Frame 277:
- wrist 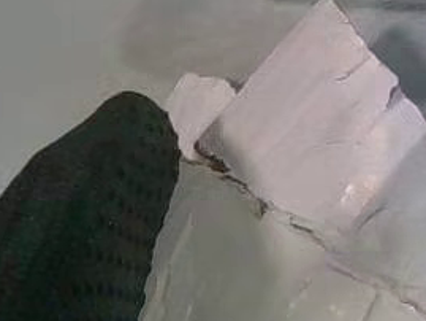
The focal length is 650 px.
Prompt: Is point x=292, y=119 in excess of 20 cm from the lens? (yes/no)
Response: no

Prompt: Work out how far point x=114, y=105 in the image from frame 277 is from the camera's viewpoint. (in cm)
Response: 9.8 cm

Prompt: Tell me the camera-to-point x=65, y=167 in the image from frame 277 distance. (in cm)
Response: 7.9 cm

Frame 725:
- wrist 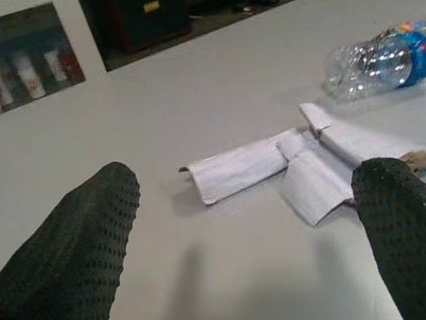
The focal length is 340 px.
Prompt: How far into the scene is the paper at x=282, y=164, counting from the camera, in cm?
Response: 24.6 cm

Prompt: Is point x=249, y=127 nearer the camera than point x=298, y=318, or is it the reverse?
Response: point x=298, y=318

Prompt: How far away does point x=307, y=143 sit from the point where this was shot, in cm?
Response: 25.3 cm

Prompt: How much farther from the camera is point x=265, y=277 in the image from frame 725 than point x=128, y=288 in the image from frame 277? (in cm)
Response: 9.3 cm

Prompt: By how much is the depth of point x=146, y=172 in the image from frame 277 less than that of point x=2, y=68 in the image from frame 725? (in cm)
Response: 75.8 cm

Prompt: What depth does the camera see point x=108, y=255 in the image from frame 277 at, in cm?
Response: 8.0 cm

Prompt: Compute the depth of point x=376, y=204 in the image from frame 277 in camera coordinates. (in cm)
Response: 8.6 cm

